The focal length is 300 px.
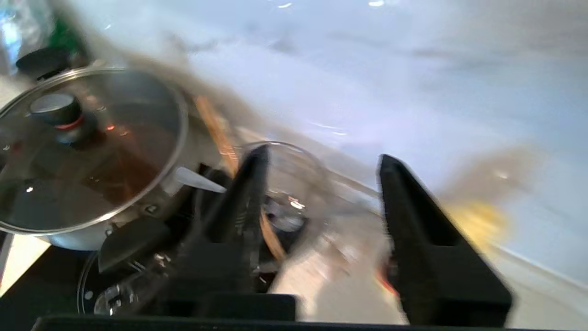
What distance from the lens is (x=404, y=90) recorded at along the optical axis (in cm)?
35.6

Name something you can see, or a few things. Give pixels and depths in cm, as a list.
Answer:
- lidded pot (82, 151): 43.2 cm

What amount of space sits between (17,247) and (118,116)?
0.235 metres

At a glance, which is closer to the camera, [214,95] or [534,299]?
[534,299]

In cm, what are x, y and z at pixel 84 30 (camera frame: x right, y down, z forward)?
(-43.2, -28.4, 61.0)

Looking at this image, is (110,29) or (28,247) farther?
(110,29)

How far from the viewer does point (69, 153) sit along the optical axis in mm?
428

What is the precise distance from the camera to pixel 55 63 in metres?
0.582

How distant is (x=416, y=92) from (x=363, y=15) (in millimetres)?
105

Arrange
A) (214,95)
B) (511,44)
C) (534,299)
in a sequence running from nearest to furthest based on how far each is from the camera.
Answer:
(511,44)
(534,299)
(214,95)

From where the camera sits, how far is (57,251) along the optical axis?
42.9 cm

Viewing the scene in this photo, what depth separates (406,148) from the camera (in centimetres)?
40.5

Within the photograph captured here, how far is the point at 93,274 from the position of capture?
406 mm

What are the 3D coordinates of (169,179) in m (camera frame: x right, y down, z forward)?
(-0.166, 0.013, 0.393)

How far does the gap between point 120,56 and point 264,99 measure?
0.350 metres

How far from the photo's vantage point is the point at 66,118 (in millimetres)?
400

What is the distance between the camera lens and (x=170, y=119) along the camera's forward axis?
0.448 m

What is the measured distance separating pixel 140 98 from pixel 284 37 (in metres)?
0.258
